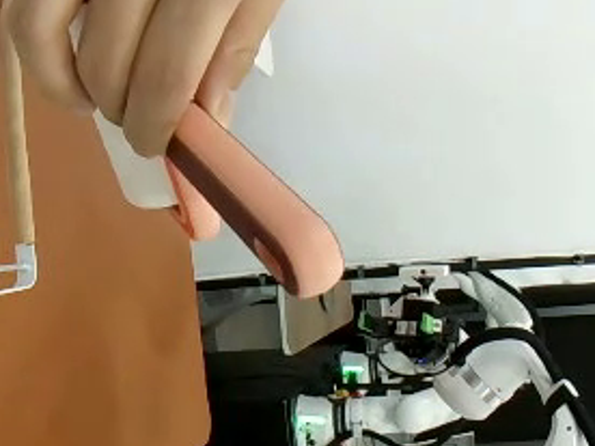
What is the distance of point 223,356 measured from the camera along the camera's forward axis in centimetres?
225.5

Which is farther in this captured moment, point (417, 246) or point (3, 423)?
point (417, 246)

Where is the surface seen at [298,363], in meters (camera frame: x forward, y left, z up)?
(2.167, -0.005, -0.390)

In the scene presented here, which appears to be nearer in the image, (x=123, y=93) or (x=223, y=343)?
(x=123, y=93)

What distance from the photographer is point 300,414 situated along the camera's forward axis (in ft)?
6.796

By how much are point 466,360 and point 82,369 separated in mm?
601

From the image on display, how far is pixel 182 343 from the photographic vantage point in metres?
1.131

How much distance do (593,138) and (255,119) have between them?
769 millimetres

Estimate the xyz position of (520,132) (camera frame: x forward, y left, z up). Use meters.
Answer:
(1.694, -0.495, 0.210)

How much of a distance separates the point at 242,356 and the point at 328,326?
0.369 m

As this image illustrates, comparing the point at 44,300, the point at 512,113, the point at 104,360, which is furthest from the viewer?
the point at 512,113

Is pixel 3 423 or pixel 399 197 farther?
pixel 399 197

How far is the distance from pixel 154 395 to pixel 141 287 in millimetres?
146

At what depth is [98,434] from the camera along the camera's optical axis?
85.3 centimetres

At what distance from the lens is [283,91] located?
5.896 ft

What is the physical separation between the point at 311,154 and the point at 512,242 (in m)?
0.491

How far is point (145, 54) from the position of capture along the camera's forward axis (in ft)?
0.809

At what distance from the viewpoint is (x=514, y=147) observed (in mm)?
1696

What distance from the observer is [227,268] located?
1839mm

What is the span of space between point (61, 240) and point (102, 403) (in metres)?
0.200

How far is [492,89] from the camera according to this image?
5.592 feet

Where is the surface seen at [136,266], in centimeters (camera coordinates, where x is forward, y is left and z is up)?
(102.0, 21.2, -5.5)

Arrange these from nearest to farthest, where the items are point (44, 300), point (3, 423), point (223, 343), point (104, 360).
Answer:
point (3, 423), point (44, 300), point (104, 360), point (223, 343)
